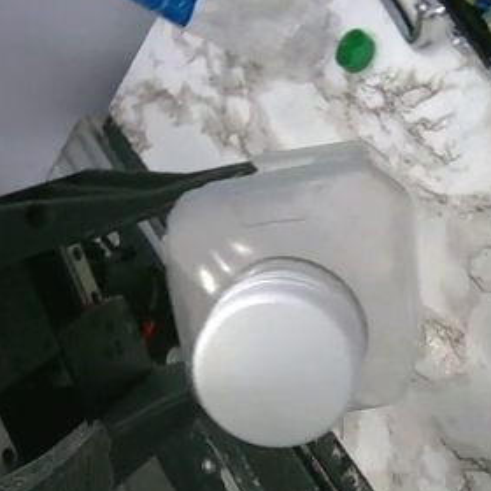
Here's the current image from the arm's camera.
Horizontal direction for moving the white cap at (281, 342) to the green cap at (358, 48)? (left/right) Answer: Right.
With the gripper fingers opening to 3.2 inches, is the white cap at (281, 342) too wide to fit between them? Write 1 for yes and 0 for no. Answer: 0
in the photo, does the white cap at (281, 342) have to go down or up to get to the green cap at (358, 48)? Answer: Up.
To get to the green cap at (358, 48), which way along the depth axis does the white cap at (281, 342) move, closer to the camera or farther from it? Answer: Farther.
